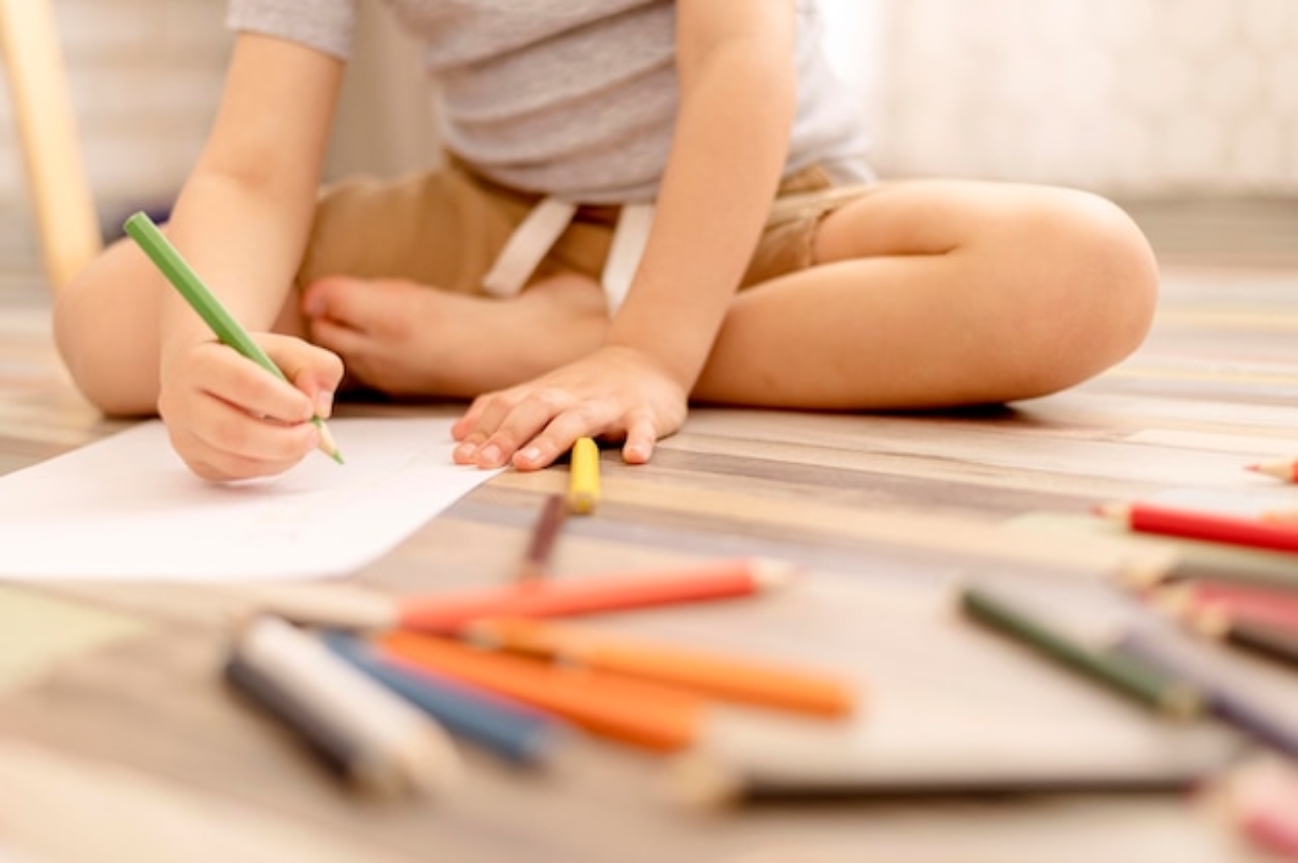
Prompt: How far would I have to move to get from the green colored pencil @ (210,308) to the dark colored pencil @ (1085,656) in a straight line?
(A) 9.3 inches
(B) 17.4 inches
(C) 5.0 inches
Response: (B)

